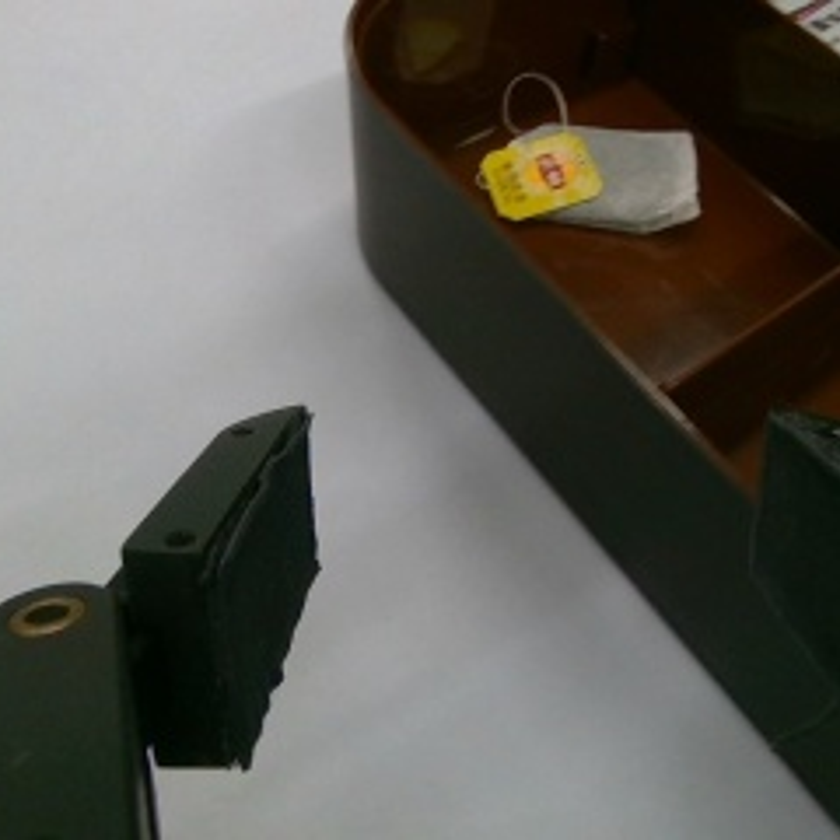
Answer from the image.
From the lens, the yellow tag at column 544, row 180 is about twenty-three centimetres away.
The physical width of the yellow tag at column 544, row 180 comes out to three centimetres.
